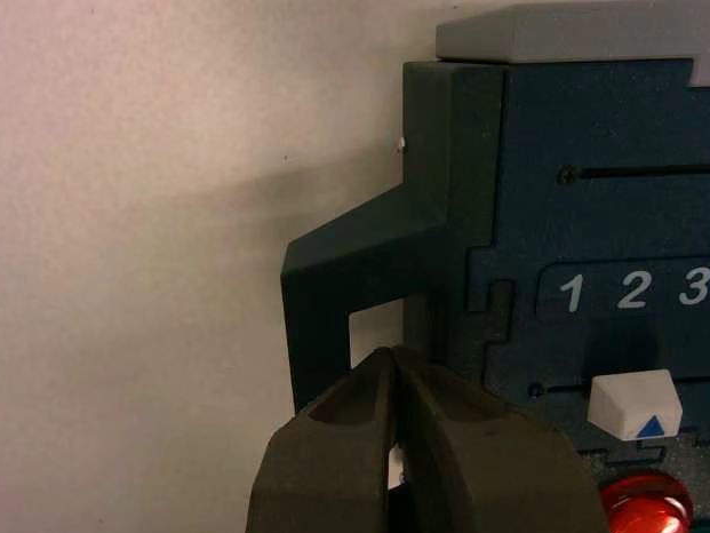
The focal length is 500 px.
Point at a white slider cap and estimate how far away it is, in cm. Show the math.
Location: (635, 405)
Endpoints: (630, 372), (637, 440)
Apparent size = √((637 - 630)² + (440 - 372)²) = 68 px
True size ≈ 1.5 cm
Depth = focal length · true size / apparent size = 500 · 1.5 / 68 = 11.0 cm
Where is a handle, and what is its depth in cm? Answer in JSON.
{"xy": [336, 287], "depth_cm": 11.5}
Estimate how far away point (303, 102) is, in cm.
14.5
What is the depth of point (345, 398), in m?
0.099
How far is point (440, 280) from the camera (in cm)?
11.0
